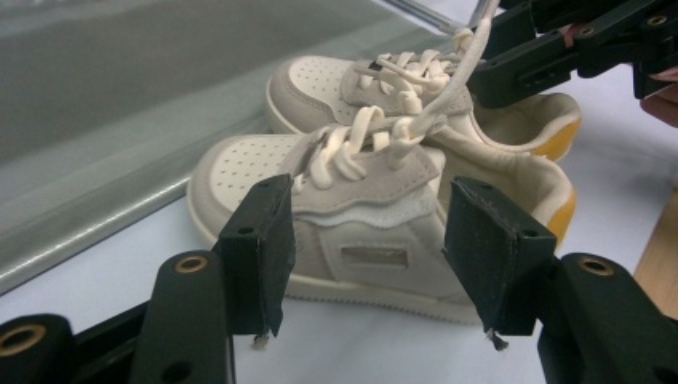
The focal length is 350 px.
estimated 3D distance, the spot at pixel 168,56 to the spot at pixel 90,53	5 cm
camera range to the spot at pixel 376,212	13 cm
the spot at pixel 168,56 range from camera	26 cm
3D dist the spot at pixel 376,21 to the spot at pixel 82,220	29 cm
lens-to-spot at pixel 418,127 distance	12 cm
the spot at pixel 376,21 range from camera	33 cm
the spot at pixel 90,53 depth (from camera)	25 cm
